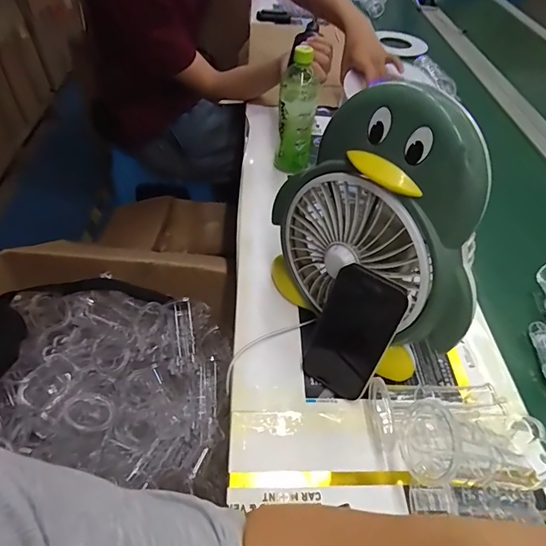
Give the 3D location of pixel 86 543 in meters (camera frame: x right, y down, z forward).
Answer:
(-0.093, 0.135, 0.204)

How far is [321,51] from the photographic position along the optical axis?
0.733 metres

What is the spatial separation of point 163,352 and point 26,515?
1.813 feet

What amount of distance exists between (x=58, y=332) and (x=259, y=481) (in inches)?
19.49

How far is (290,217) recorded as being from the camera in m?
0.479

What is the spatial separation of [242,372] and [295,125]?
0.427 metres

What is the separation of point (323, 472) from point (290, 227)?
0.883 ft

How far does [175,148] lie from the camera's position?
118.5cm

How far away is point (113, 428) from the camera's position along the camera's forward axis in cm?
59.6

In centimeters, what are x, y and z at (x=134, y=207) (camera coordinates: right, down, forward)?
(-42.1, -20.0, 124.0)

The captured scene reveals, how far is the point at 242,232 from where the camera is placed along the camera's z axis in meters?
0.630

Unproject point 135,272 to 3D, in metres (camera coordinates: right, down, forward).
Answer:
(-0.255, -0.001, 0.758)

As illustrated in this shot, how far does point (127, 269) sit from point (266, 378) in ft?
1.349

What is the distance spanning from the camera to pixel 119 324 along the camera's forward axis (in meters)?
0.746

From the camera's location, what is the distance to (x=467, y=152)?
12.76 inches

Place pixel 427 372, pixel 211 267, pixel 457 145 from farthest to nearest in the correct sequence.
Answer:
1. pixel 211 267
2. pixel 427 372
3. pixel 457 145

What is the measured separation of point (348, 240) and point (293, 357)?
6.36 inches

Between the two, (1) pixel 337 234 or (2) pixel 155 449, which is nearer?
(1) pixel 337 234

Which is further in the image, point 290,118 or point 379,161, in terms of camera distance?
point 290,118

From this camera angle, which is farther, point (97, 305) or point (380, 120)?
point (97, 305)

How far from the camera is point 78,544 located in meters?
0.200

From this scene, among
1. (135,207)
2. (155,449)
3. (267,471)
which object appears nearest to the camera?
(267,471)

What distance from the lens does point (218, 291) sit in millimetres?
773
